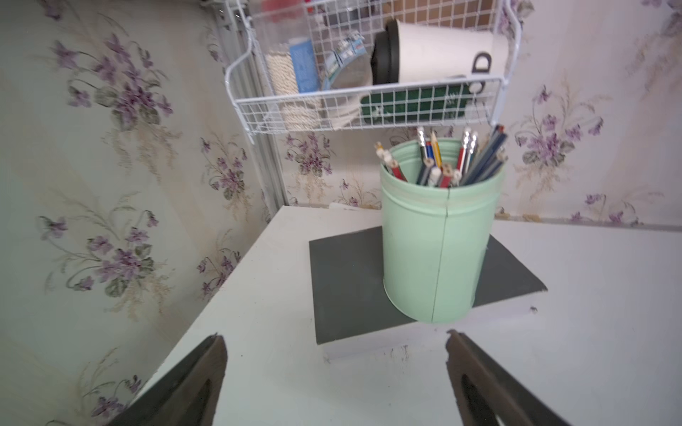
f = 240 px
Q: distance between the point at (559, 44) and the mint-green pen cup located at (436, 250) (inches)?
14.6 in
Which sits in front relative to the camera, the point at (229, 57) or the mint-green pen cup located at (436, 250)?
the mint-green pen cup located at (436, 250)
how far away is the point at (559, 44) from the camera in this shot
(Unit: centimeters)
34.1 cm
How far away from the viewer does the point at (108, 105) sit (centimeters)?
29.1 cm
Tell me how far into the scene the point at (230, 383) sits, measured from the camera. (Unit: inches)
10.9 in
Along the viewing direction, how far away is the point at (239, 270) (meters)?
0.423 m
